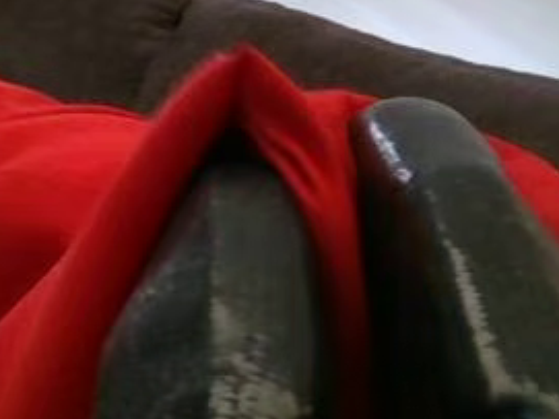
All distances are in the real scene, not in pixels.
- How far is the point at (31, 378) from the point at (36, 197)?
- My estimate is 54 mm.
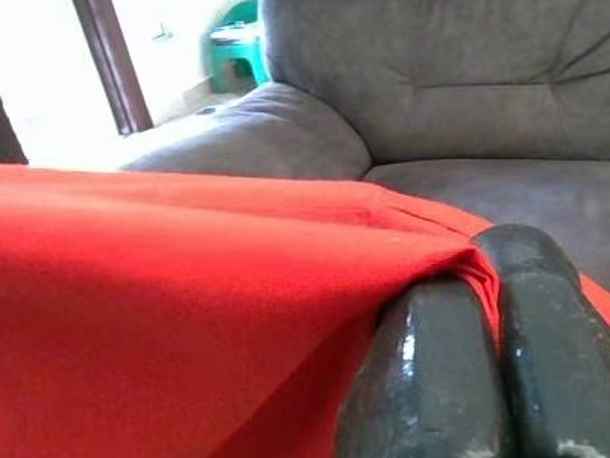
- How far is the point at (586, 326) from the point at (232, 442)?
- My estimate is 62 mm.
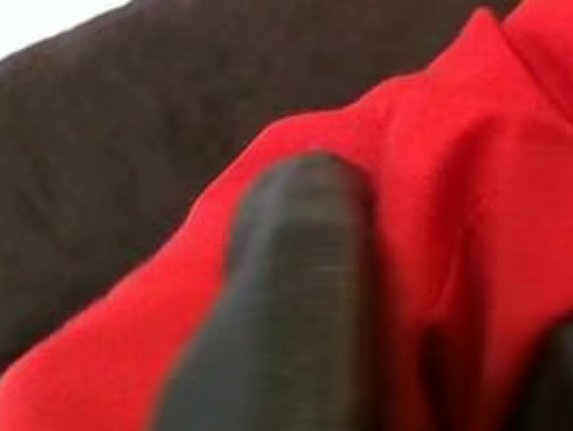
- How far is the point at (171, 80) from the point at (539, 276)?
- My estimate is 485 mm.
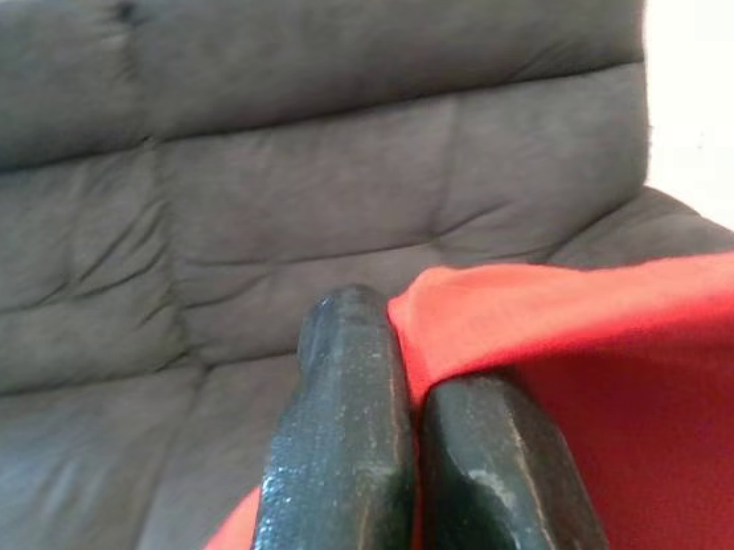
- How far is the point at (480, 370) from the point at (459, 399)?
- My estimate is 6 mm.
